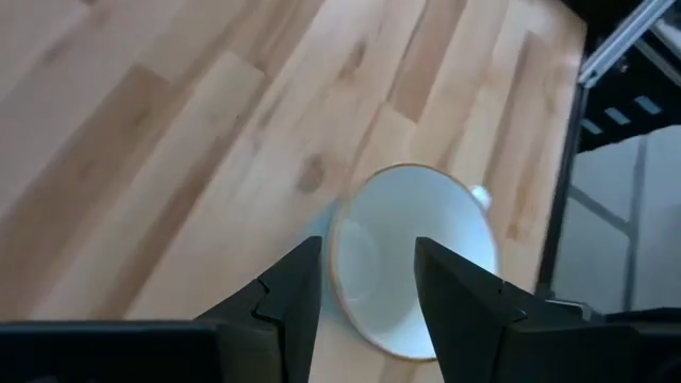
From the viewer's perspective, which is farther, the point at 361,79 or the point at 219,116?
the point at 361,79

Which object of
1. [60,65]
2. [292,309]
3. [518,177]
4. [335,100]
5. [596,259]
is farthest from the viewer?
[596,259]

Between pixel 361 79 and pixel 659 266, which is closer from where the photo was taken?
pixel 361 79

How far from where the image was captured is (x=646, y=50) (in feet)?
1.650

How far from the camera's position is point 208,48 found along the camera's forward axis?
0.268 metres

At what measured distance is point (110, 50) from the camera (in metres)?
0.239

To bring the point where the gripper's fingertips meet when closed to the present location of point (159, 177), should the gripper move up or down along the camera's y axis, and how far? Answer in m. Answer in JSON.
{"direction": "up", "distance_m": 0.031}

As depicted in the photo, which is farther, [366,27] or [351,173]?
[366,27]

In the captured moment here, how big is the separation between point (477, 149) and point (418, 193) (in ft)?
0.699

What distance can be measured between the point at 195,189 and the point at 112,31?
0.128 m

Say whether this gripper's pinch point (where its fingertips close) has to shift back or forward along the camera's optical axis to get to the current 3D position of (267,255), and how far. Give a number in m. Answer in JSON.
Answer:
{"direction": "forward", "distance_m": 0.142}

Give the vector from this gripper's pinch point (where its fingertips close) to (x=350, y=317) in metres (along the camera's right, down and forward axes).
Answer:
(-0.007, 0.032, 0.034)

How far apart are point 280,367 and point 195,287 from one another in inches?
7.73

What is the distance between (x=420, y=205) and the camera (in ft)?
0.569

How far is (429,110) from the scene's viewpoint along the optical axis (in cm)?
34.2

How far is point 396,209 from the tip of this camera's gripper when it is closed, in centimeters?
6.3

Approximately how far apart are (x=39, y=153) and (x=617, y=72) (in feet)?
2.355

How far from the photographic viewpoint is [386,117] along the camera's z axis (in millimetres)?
320

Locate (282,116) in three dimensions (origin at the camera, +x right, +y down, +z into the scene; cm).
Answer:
(-4.9, -6.3, 28.0)

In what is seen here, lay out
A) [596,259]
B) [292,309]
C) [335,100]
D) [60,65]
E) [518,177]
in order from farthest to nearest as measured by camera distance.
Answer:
[596,259] → [518,177] → [335,100] → [60,65] → [292,309]

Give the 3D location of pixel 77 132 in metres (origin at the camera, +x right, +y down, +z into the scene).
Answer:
(-0.172, -0.040, 0.221)

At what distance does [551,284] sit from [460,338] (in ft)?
1.140

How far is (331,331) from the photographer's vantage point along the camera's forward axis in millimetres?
258

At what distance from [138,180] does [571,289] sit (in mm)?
1944

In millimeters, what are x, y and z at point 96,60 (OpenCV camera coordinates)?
(-170, -93, 235)

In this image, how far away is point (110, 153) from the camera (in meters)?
0.226

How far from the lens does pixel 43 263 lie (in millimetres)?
200
